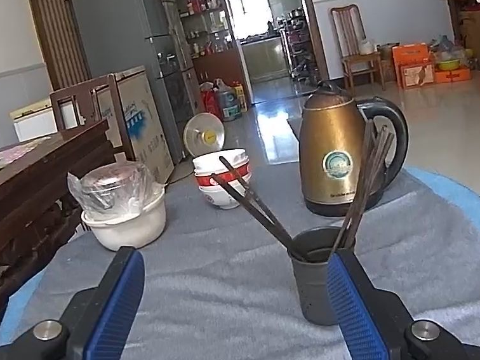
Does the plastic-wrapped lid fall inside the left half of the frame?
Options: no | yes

yes

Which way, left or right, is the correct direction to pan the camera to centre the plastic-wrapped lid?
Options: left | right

left

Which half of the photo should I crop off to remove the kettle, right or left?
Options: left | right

right

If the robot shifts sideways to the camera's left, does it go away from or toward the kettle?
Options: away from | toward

away from

